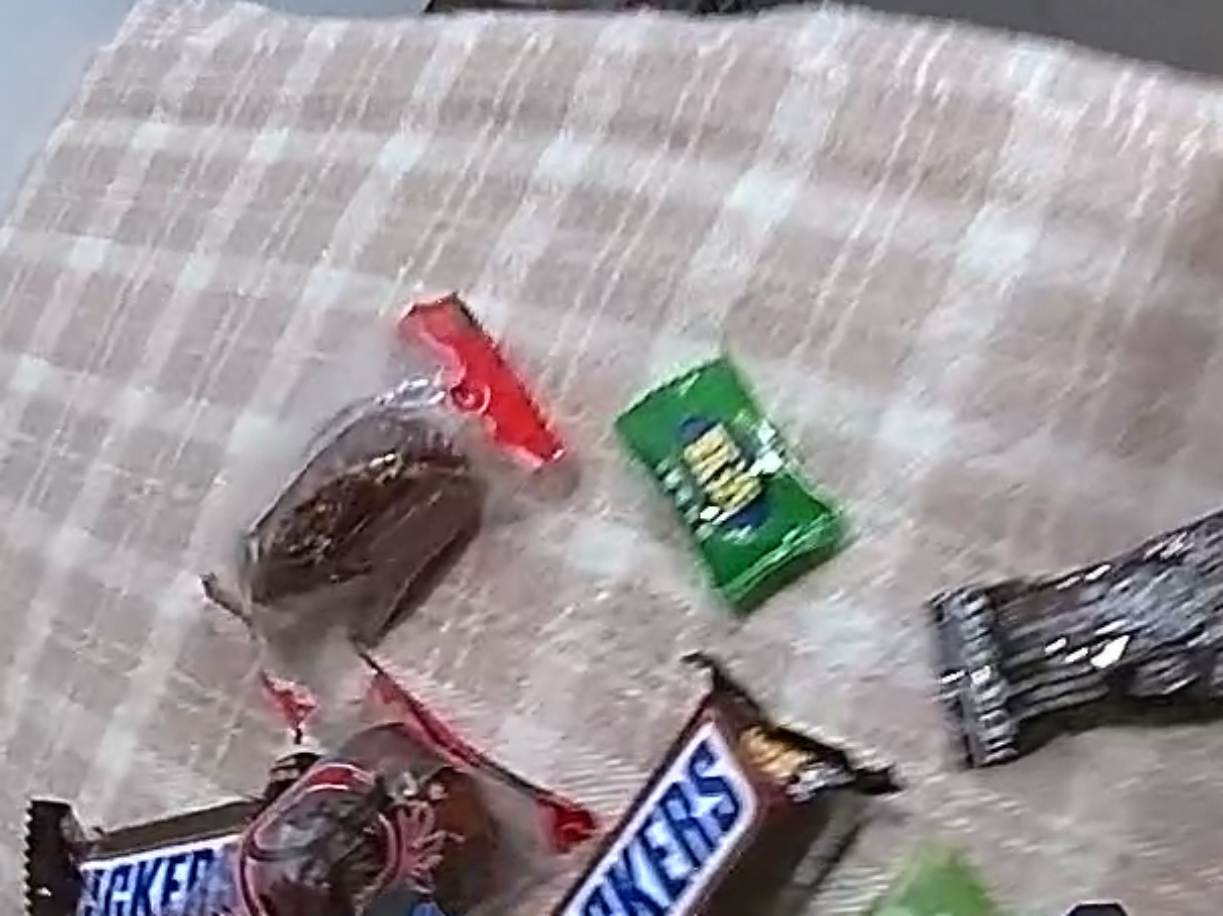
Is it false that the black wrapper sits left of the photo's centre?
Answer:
Yes
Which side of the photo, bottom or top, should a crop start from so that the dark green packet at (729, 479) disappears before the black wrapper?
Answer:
Top
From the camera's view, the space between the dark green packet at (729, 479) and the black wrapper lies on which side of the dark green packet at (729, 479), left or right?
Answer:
Right
